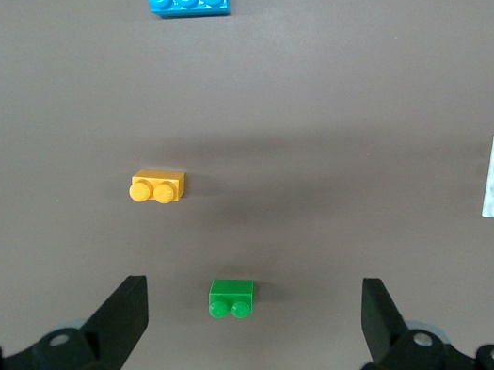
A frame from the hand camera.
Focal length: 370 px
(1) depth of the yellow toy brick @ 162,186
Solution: Somewhere near 48 cm.
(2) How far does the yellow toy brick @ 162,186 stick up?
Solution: I'd say 6 cm.
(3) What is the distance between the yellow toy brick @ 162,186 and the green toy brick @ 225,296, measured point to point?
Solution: About 19 cm.
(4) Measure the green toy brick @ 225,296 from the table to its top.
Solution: I'd say 5 cm.
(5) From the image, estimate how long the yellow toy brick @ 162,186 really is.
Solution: Probably 7 cm.
